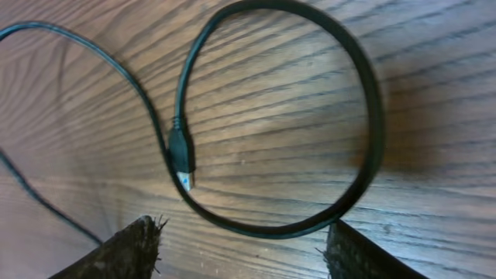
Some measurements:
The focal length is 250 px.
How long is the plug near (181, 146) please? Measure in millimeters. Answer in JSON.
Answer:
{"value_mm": 48}
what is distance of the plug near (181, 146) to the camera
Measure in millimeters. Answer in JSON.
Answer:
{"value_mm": 162}
